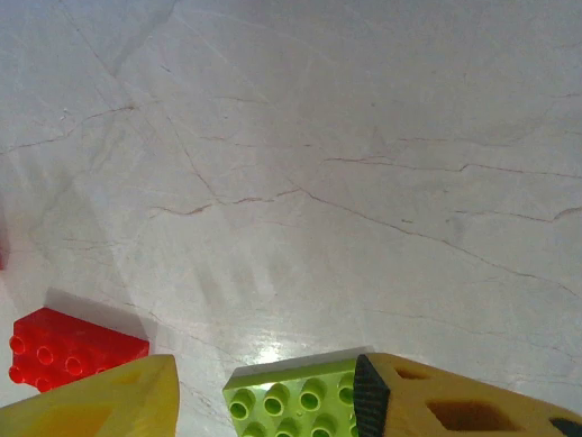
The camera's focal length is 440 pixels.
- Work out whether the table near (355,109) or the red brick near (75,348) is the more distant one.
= red brick
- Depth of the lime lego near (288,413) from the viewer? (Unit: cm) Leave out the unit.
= 18.5
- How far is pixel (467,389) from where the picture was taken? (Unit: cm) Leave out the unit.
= 7.5
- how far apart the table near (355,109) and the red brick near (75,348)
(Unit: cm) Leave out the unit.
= 16.1
